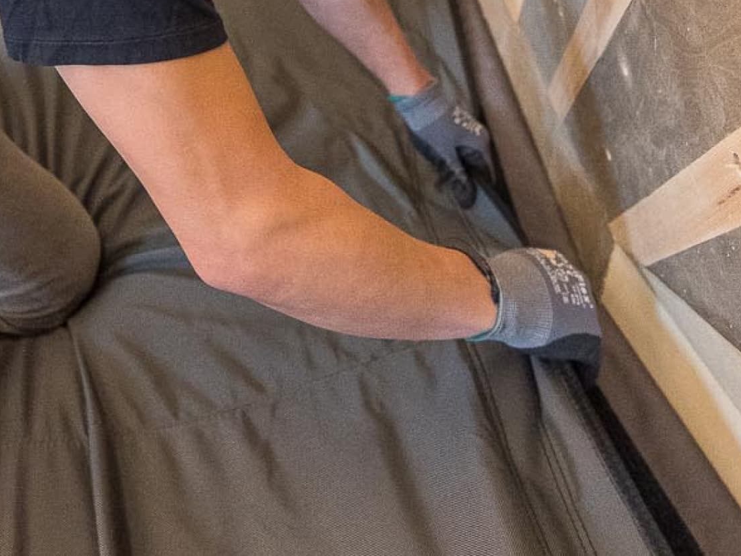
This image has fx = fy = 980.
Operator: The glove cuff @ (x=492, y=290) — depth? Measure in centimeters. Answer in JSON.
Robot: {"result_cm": 80.7}
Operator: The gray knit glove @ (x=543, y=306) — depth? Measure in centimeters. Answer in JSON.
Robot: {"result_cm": 82.3}
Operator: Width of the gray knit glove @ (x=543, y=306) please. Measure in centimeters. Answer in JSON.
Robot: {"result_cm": 8.9}
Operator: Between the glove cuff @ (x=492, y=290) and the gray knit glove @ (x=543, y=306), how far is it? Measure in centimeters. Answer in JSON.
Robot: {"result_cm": 4.9}
